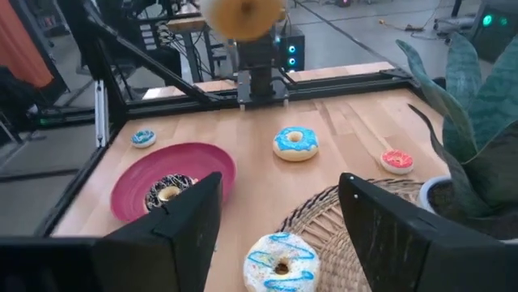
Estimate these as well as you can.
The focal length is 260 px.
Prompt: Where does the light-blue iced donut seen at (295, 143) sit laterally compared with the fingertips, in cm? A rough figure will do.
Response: 6cm right to line up with the light-blue iced donut seen at (295, 143).

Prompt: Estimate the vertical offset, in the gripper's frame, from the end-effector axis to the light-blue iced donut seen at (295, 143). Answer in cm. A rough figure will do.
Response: The up/down offset of the light-blue iced donut seen at (295, 143) from the tool axis, in gripper coordinates, is 11cm down.

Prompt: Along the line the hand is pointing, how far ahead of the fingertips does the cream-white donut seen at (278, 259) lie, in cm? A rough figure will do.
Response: That'd be 13cm.

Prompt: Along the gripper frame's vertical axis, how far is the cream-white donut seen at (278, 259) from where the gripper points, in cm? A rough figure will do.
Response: The gripper's vertical error to the cream-white donut seen at (278, 259), expressed in its own frame, is 17cm down.

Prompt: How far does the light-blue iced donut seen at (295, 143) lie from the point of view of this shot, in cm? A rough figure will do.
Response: That's 47cm.

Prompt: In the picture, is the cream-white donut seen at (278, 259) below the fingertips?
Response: Yes.

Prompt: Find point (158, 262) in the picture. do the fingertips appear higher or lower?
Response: In the picture, the fingertips appear higher than point (158, 262).

